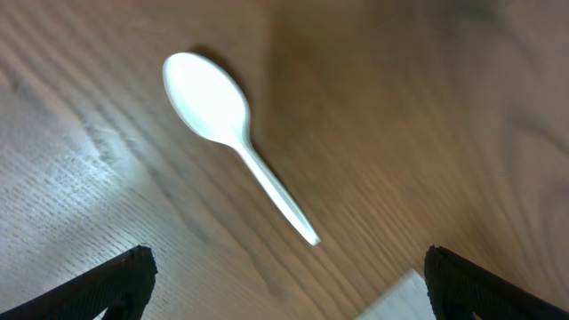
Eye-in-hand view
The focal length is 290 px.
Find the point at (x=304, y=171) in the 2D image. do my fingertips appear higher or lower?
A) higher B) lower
B) lower
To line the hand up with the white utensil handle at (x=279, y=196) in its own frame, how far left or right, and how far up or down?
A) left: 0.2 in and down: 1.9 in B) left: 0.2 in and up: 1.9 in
A) left: 0.2 in and down: 1.9 in
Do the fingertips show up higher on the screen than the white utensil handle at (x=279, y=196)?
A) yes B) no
B) no
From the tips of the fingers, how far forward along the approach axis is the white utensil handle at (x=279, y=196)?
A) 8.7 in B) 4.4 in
B) 4.4 in
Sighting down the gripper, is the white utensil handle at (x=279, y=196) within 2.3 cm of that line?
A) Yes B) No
B) No
